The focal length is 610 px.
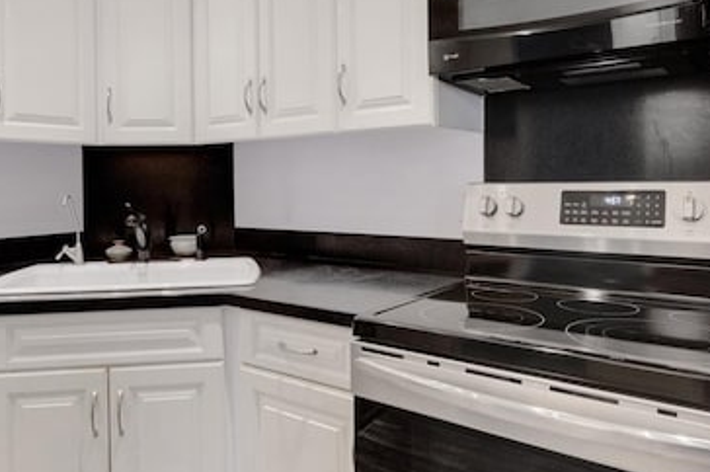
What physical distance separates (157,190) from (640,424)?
193 cm

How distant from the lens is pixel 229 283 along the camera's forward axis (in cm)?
176

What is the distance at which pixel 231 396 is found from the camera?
5.68 ft

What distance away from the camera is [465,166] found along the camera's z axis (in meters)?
1.91

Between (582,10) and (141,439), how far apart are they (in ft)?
5.13

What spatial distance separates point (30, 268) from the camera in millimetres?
2062

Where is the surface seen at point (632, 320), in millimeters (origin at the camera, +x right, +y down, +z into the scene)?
(562, 168, 1318)

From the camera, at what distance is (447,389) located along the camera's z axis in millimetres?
1224

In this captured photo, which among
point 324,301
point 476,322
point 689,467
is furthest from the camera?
point 324,301

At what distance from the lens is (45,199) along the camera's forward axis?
7.50ft

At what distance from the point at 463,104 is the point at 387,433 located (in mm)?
922

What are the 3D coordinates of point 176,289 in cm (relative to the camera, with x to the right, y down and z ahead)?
(-51, 15, 169)

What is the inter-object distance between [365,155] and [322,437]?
977 millimetres

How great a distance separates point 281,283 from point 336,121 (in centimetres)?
51

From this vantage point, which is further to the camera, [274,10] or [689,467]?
[274,10]

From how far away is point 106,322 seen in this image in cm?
163

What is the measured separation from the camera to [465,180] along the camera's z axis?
6.26 feet

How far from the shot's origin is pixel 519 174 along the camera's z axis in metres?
1.80

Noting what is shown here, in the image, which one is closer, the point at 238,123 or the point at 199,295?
the point at 199,295

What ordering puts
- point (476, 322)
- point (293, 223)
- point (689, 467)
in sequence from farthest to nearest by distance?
point (293, 223) → point (476, 322) → point (689, 467)

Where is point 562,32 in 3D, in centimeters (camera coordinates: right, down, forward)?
(45, -45, 134)

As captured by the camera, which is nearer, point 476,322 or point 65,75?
point 476,322

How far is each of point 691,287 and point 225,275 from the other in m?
1.34
